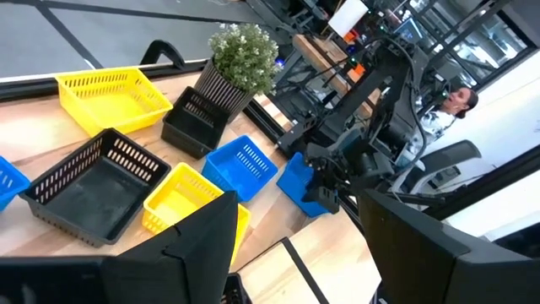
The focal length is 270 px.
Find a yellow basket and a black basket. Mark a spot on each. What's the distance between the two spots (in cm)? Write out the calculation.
Yellow basket: at (111, 98), depth: about 51.5 cm
Black basket: at (85, 197), depth: about 38.1 cm
Difference across the image: about 17.2 cm
Depth difference = 51.5 - 38.1 = 13.4 cm
Distance = sqrt(difference across the image^2 + depth difference^2) = sqrt(17.2^2 + 13.4^2) = 21.8 cm
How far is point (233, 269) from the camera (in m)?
0.459
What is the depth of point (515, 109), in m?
3.705
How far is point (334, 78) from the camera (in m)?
1.863
